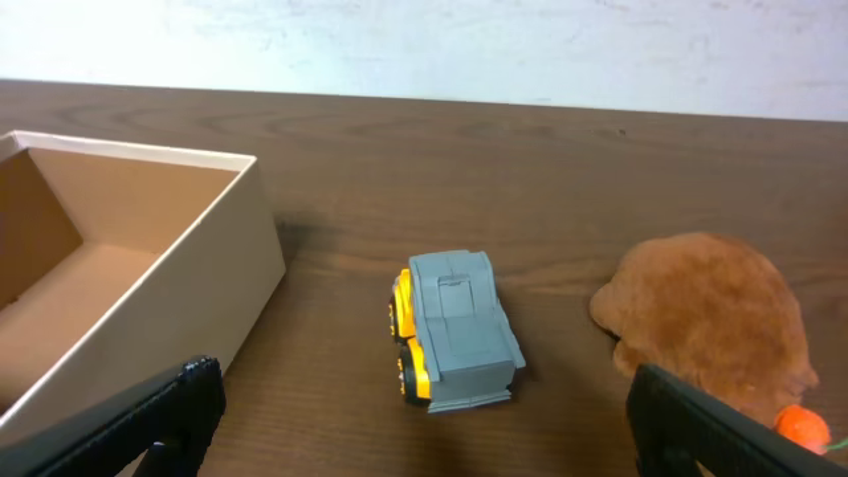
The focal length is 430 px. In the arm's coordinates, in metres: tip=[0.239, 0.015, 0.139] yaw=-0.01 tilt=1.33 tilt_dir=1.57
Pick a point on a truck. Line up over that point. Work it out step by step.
Truck: at (460, 359)
Spot straight below the gripper: below the picture
Error right in the picture ≈ 0.016 m
Error up in the picture ≈ 0.073 m
Picture right, in the arm's axes = (cos(yaw), sin(yaw)) = (cos(-0.01), sin(-0.01)) = (1.000, -0.010)
Picture up, in the arm's axes = (-sin(yaw), cos(yaw)) = (0.010, 1.000)
Move = error right · picture right + error up · picture up = 0.016 · (1.000, -0.010) + 0.073 · (0.010, 1.000) = (0.017, 0.073) m
New position = tip + move = (0.239, 0.015) + (0.017, 0.073) = (0.256, 0.088) m
Distance to move = √(0.017² + 0.073²) = 0.075 m
Already lined up (within 0.02 m)? 0.075 ≥ 0.02, so no
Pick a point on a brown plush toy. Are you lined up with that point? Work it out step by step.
Brown plush toy: at (696, 304)
Spot straight below the gripper: below the picture
Error right in the picture ≈ 0.143 m
Error up in the picture ≈ 0.102 m
Picture right, in the arm's axes = (cos(yaw), sin(yaw)) = (cos(-0.01), sin(-0.01)) = (1.000, -0.010)
Picture up, in the arm's axes = (-sin(yaw), cos(yaw)) = (0.010, 1.000)
Move = error right · picture right + error up · picture up = 0.143 · (1.000, -0.010) + 0.102 · (0.010, 1.000) = (0.144, 0.101) m
New position = tip + move = (0.239, 0.015) + (0.144, 0.101) = (0.383, 0.116) m
Distance to move = √(0.144² + 0.101²) = 0.176 m
Lined up (within 0.02 m)? 0.176 ≥ 0.02, so no
